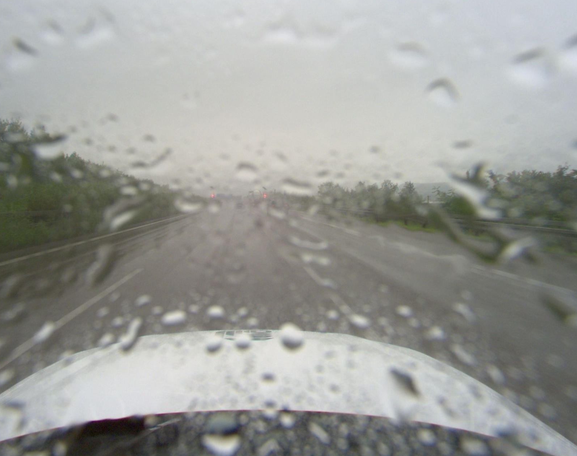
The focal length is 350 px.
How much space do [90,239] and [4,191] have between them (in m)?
3.77

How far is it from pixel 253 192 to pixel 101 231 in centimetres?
5989

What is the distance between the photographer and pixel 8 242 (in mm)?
9285

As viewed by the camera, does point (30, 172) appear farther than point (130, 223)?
Yes

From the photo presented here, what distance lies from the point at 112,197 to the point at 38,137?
119 ft

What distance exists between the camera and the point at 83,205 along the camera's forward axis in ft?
50.1

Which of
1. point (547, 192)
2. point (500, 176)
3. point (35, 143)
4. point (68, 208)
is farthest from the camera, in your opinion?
point (35, 143)

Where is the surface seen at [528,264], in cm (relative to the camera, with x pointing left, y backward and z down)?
(-543, -919, 76)

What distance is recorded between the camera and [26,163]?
41.5m

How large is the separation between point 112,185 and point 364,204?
1059 inches

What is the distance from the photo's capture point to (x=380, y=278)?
23.6 feet

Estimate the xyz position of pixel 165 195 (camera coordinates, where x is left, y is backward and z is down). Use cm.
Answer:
(1122, -2982, -294)

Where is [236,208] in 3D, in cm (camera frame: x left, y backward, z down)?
(795, -5002, -298)

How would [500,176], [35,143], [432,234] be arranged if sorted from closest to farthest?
[432,234] < [500,176] < [35,143]

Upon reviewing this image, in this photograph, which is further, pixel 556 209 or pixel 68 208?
pixel 556 209

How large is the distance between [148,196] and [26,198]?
16385mm

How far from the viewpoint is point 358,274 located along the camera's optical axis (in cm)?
729

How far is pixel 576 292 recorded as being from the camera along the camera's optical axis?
6.53m

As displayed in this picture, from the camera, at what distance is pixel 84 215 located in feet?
46.3

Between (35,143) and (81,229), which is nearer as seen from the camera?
(81,229)

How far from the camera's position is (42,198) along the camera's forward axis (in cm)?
1182

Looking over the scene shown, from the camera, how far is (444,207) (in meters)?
22.5

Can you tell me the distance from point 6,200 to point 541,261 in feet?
52.1
